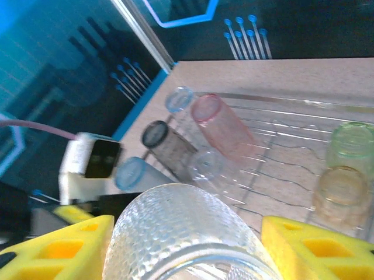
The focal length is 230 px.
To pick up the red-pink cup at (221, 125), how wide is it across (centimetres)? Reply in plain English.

Probably around 6.8cm.

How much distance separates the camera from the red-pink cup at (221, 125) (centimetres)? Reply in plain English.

About 38.3cm from the camera.

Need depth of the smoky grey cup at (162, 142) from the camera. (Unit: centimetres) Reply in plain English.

Somewhere near 41.7cm.

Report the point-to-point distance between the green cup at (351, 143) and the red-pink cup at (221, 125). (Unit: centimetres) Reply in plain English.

Around 18.4cm, point to point.

